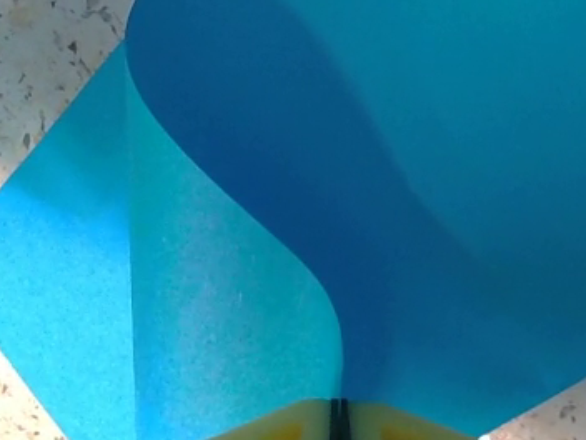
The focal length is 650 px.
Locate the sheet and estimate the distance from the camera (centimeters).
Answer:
[545, 84], 9.5 centimeters

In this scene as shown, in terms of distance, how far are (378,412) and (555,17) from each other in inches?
2.41

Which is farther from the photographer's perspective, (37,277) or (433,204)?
(37,277)

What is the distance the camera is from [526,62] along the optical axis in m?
0.095

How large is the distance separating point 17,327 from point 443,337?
3.76 inches

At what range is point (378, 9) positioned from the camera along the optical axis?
10.1 centimetres

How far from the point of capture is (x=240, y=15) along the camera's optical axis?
11.1 cm

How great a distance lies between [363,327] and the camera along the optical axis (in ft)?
0.380

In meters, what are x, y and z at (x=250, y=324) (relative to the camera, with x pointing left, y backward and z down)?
(0.008, -0.122, 0.019)

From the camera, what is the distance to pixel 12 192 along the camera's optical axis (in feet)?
0.461

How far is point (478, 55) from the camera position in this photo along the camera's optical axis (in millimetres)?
97

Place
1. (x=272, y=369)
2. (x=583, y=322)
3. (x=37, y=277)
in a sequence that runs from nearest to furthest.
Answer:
(x=583, y=322) < (x=272, y=369) < (x=37, y=277)

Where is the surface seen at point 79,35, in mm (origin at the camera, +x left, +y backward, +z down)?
(41, -125, -35)

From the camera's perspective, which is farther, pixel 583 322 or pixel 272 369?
pixel 272 369

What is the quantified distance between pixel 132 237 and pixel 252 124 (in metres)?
0.035

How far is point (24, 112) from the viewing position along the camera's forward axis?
13.4 cm

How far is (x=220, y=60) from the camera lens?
11.5 centimetres

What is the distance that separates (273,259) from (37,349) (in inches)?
2.57
